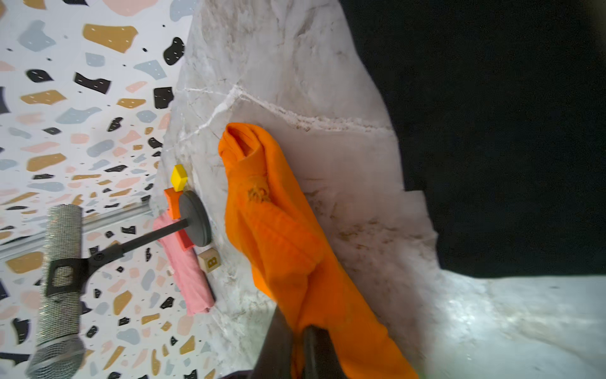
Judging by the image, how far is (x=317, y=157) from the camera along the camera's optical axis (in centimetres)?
19.0

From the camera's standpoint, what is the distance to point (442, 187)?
0.109m

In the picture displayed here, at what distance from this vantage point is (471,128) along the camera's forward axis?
0.097 metres

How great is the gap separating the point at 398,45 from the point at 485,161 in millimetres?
68

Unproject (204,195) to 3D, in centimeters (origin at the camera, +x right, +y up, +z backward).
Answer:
(-17.4, -1.4, -39.1)

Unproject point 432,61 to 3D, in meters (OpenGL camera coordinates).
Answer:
(0.065, 0.057, -0.102)

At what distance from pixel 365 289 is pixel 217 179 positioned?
0.838 ft

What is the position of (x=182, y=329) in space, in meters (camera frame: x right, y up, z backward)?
(-0.400, -0.454, -0.732)

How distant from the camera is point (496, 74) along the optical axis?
0.291ft

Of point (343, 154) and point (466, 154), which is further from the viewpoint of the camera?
point (343, 154)

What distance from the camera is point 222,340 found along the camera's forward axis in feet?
1.886

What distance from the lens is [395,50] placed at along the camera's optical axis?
0.111 meters

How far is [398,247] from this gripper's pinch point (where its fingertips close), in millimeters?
100

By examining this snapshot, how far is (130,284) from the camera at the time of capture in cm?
69.4

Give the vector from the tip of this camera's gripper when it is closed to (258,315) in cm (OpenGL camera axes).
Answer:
(-7.0, -15.6, -27.4)

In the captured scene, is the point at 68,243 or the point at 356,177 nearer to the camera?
the point at 356,177

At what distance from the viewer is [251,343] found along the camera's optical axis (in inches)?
16.92

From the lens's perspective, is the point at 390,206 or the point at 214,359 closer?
the point at 390,206

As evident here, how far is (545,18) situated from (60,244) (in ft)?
1.718

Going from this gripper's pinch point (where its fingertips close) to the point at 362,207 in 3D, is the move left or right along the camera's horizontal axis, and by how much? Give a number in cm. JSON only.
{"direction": "right", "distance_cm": 5.1}

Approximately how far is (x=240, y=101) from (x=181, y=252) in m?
0.438

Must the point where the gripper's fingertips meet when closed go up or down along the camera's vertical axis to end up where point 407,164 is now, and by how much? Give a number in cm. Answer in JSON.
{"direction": "up", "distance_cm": 6.4}

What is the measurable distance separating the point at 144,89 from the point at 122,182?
1.139ft

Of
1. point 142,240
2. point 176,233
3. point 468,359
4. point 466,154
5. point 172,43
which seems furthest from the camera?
point 176,233

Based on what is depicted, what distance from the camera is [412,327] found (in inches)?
6.71

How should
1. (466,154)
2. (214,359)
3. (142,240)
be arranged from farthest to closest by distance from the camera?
1. (214,359)
2. (142,240)
3. (466,154)

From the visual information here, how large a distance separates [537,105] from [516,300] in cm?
10.2
